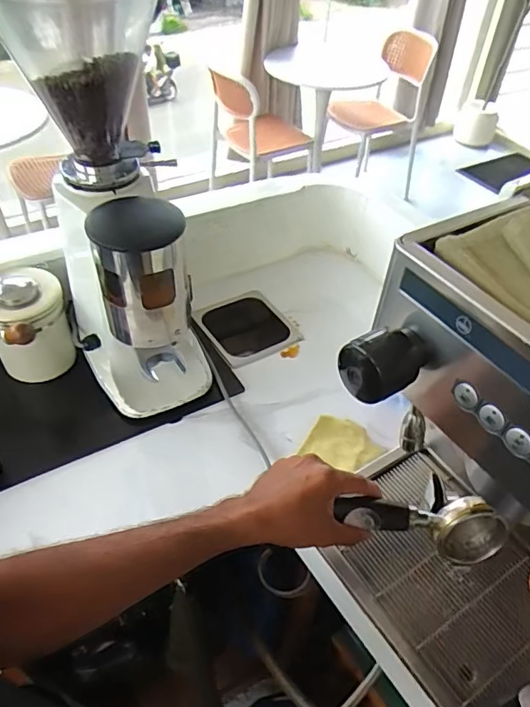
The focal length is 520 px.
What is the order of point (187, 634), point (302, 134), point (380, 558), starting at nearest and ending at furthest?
1. point (380, 558)
2. point (187, 634)
3. point (302, 134)

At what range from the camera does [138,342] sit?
72.9 centimetres

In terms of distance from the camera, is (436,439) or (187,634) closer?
(436,439)

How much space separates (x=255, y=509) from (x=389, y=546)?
0.206 meters

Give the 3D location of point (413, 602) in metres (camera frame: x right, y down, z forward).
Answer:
(0.163, 0.273, 0.551)

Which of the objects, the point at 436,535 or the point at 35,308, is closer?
the point at 436,535

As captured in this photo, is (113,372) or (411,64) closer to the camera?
(113,372)

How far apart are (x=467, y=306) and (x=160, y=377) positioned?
549 millimetres

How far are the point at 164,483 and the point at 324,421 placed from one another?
26.5 cm

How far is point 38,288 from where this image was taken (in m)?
0.797

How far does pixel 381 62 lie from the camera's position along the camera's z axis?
2.546m

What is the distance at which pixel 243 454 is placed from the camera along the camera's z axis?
0.804 metres

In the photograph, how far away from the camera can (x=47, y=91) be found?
2.008 feet

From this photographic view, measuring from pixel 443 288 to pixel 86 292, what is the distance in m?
0.604

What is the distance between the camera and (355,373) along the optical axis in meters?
0.395

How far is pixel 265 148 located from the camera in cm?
228.9

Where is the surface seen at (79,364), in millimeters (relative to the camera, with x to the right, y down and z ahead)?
(-301, 21, 858)

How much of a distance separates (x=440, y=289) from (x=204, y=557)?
29.6cm

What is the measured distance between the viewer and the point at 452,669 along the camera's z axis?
0.498 metres

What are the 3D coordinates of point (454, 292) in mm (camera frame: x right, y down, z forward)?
(131, -41, 365)

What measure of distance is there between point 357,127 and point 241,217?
186.6cm

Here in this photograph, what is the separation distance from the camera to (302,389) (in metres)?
0.888

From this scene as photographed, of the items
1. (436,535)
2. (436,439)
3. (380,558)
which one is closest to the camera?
(436,535)
